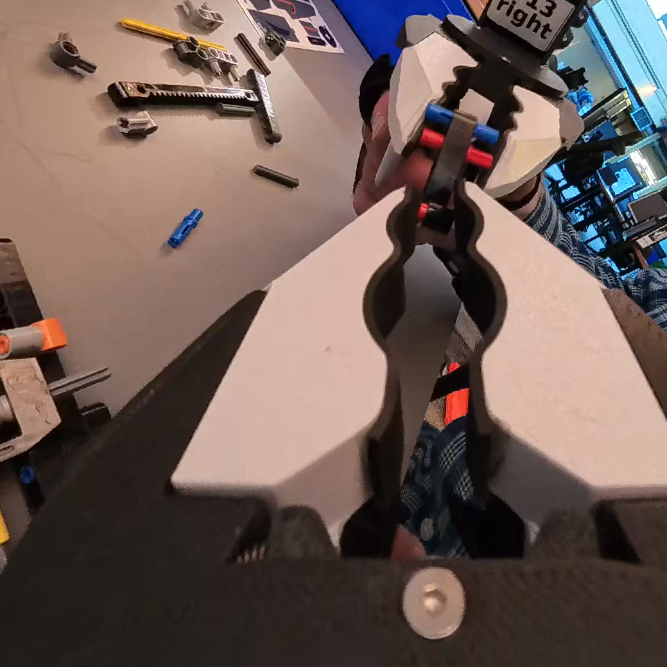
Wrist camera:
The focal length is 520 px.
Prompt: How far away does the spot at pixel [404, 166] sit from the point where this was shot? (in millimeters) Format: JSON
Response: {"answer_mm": 237}

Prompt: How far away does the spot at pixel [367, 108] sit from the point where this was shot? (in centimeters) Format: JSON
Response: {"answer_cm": 29.2}

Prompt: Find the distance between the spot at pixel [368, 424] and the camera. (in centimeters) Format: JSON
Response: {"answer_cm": 7.4}

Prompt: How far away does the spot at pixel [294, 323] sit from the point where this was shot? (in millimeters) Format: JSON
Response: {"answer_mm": 91}

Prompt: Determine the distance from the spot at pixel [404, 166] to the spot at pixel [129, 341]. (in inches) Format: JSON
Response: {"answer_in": 5.3}

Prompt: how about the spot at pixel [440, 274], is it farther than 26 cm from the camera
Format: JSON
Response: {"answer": true}

